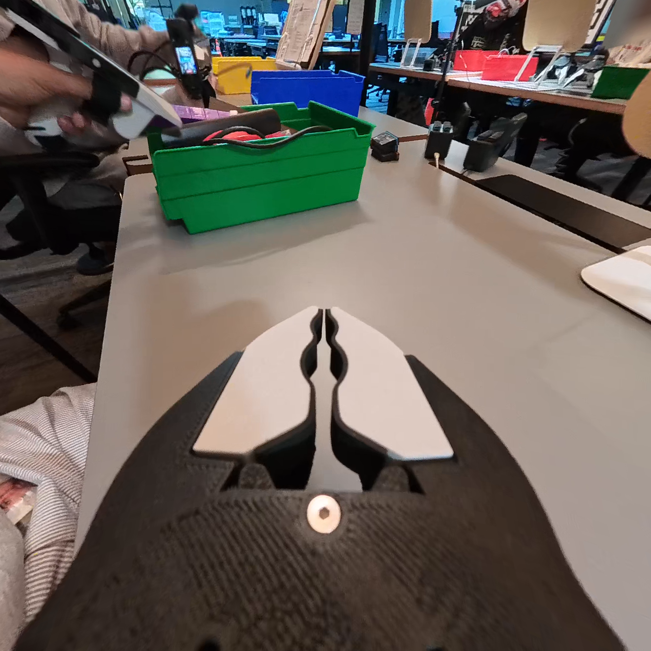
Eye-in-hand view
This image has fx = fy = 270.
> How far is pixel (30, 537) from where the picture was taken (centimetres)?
19.4 centimetres
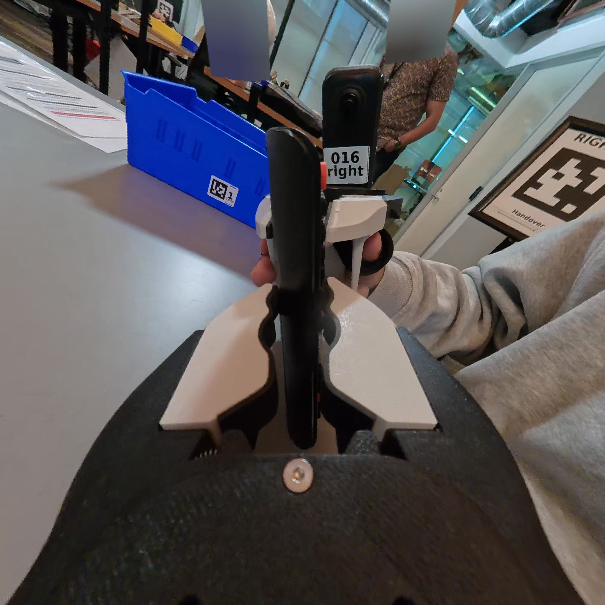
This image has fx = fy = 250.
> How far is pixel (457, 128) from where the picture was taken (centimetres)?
437.7 centimetres
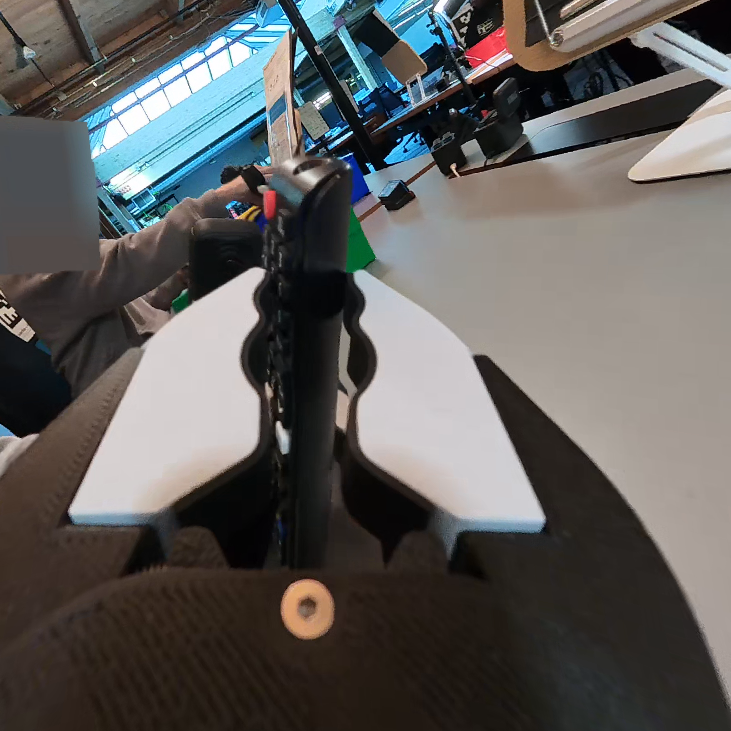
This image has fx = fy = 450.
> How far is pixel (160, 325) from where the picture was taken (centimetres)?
105.2 centimetres
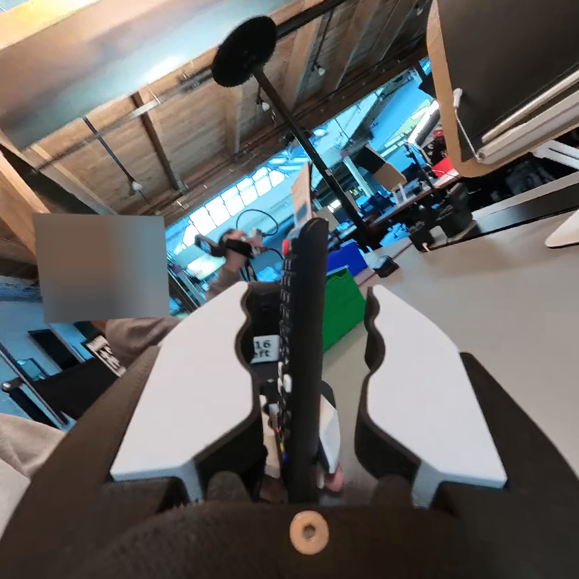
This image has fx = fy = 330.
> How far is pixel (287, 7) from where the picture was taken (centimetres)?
413.0 centimetres
